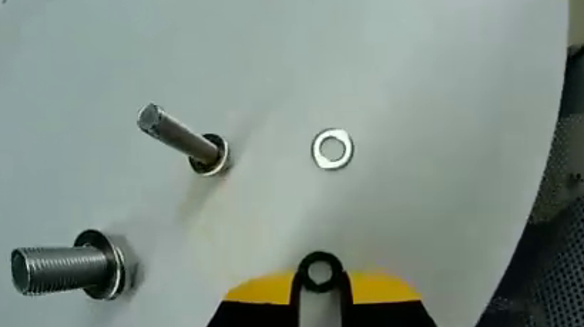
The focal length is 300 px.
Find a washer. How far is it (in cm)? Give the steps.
Location: (332, 134)
Edges: (332, 128), (332, 169)
Size in the image = 169 - 128 = 41 px
True size ≈ 2.0 cm
Depth = focal length × true size / size in the image = 300 × 2.0 / 41 = 14.6 cm
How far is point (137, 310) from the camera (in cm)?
12.3
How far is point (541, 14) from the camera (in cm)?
16.1
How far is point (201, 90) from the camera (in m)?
0.153
